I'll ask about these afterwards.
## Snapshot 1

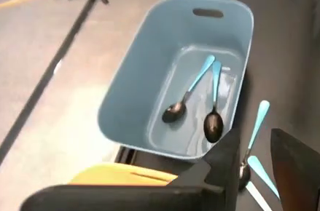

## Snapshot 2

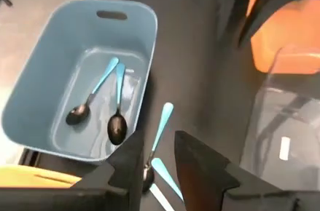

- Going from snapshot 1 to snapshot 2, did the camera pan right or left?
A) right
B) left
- A) right
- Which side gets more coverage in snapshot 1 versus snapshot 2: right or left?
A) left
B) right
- A) left
